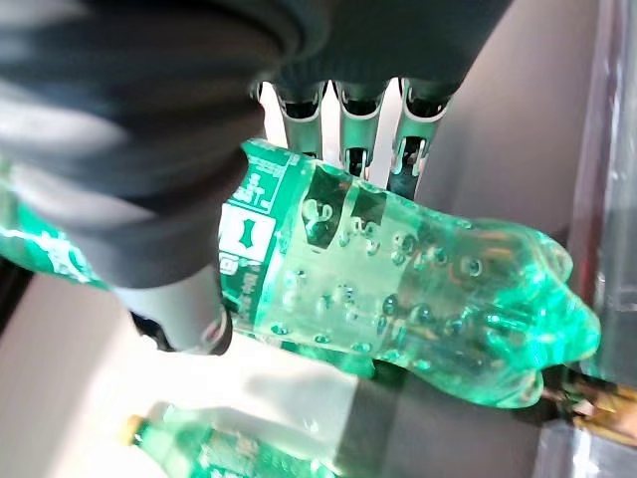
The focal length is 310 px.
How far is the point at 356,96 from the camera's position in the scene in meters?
0.112

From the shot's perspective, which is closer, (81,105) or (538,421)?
(81,105)

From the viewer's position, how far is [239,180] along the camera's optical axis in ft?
0.208

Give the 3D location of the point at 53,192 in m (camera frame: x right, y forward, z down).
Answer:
(-0.040, 0.051, -0.010)

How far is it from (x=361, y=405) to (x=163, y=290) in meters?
0.143

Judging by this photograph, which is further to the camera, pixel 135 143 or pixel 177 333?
pixel 177 333

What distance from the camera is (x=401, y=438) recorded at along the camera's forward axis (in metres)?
0.166

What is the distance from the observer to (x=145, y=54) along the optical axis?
0.132ft

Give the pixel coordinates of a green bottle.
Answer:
[418, 300]

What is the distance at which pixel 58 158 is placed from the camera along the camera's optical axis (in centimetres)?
4.6

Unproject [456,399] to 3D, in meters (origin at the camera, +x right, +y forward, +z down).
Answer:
(0.079, 0.163, 0.075)

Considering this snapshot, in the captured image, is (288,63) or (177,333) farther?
(177,333)

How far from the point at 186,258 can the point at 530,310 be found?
111 mm

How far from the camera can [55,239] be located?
0.381 ft

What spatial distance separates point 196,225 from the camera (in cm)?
6.1

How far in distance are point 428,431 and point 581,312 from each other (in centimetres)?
9.6

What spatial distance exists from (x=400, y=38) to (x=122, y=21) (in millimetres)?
57

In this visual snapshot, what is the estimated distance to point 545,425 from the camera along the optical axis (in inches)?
5.99
